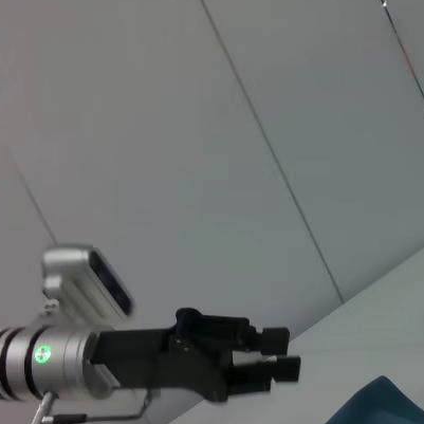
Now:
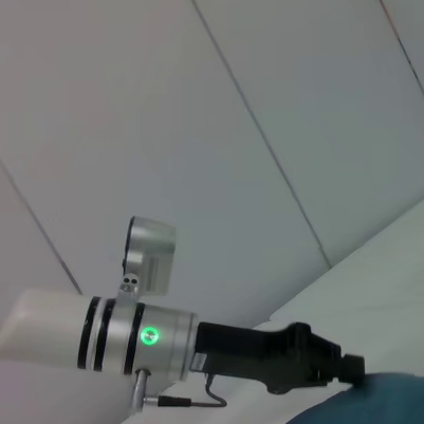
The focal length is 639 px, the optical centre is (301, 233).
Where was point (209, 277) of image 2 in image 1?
[222, 309]
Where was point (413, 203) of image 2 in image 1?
out of view
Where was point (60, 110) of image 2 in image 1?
[85, 141]
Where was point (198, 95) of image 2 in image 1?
[218, 130]
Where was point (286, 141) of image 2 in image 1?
[302, 176]
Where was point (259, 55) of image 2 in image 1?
[279, 93]
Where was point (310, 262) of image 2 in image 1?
[322, 297]
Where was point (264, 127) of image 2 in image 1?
[282, 162]
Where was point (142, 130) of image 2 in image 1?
[163, 162]
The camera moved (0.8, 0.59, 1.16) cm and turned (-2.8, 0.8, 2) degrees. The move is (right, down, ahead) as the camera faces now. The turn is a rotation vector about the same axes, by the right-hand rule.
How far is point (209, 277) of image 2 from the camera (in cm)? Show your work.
Same point in image 1: (222, 309)
Lens distortion: small
Without the rotation = (222, 309) rotated by (2.8, -0.8, -2) degrees = (215, 280)
Shift in x = 215 - 209 = 6 px, too small to triangulate
Depth by eye ~ 103.4 cm
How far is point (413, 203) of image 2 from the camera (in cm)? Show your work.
Same point in image 1: out of view, so can't triangulate
Depth by eye ~ 128.5 cm
